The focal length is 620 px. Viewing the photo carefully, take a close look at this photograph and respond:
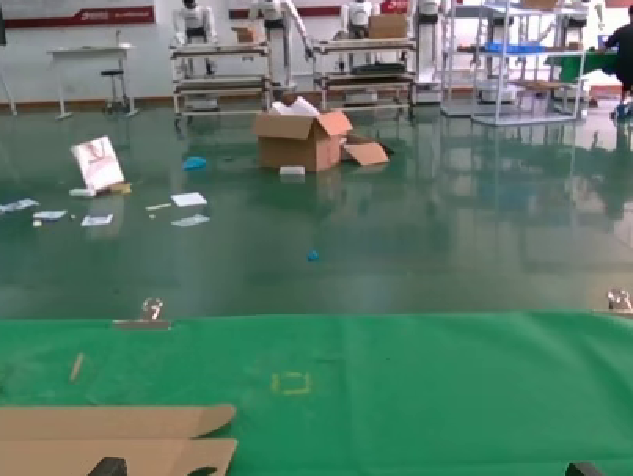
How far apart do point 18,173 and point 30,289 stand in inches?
87.90

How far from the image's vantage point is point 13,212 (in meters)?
4.066

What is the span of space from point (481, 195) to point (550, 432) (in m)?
3.995

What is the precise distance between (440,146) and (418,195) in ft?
4.573

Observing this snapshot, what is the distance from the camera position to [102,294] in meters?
2.935

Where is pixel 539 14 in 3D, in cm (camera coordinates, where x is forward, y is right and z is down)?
(639.1, 235.1, -235.3)

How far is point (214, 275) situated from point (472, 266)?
133.7 centimetres

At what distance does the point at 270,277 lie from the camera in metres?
3.111

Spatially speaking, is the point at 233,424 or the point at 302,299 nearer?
the point at 233,424

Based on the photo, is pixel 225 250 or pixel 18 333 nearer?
pixel 18 333

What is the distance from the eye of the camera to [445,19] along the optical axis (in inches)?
269.67

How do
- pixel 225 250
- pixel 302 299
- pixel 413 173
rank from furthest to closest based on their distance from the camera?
1. pixel 413 173
2. pixel 225 250
3. pixel 302 299

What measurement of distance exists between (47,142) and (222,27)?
2.478 metres

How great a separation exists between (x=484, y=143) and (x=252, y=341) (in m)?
5.394

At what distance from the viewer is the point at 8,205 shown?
13.663 feet

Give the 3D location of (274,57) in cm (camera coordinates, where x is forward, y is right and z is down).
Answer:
(705.0, -49.1, -209.5)

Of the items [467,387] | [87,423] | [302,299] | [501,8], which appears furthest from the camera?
[501,8]

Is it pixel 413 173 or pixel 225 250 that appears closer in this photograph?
pixel 225 250

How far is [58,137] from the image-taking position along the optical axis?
5.950 metres

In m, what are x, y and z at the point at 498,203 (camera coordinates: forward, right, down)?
(4.244, 1.253, -0.241)

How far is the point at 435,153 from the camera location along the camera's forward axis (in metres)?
5.437

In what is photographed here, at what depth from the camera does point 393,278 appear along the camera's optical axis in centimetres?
309.9

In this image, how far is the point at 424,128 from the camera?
248.89 inches
